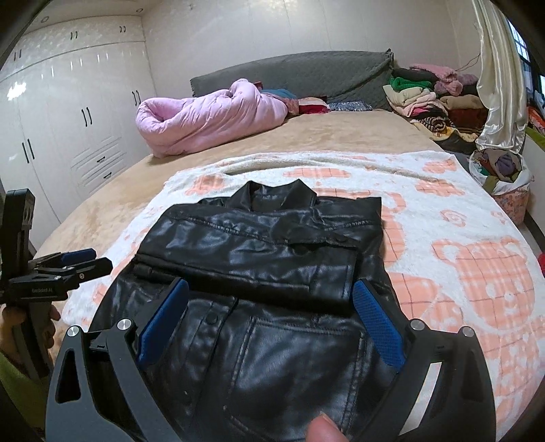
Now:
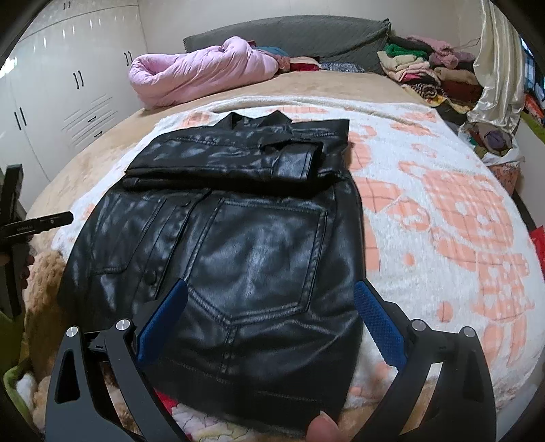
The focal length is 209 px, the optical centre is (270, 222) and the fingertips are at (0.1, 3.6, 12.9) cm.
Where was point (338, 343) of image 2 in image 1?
out of view
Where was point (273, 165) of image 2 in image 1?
[310, 282]
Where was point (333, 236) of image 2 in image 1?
[374, 364]
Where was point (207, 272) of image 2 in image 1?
[247, 403]
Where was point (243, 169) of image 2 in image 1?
[275, 283]
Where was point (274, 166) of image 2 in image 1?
[311, 283]
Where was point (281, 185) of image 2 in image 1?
[318, 303]
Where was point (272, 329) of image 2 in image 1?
out of view
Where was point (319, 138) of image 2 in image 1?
[353, 232]
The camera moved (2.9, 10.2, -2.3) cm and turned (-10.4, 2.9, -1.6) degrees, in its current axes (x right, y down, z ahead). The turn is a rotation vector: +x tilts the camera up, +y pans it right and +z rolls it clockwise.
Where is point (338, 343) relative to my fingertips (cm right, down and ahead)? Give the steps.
Same point in image 1: out of view, so can't triangulate
Depth ≈ 13.9 cm
Right of the camera ≈ 5.3 cm
Down from the camera ≈ 9.5 cm
From the fingertips = (right, down, depth) - fingertips = (5.3, 9.5, 13.9) - (0.1, 3.6, 12.9) = (5.2, 5.9, 1.0) cm
Would closing now pinch that exact spot? no
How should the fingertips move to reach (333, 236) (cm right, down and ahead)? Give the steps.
Same point in image 1: (374, 364)
Lens distortion: too large to triangulate
Depth ≈ 21.1 cm
Right of the camera ≈ 6.5 cm
Down from the camera ≈ 1.5 cm
From the fingertips = (right, down, depth) - fingertips = (6.5, 1.5, 21.1) - (0.1, 3.6, 12.9) = (6.4, -2.1, 8.2) cm
Would closing now pinch that exact spot? no
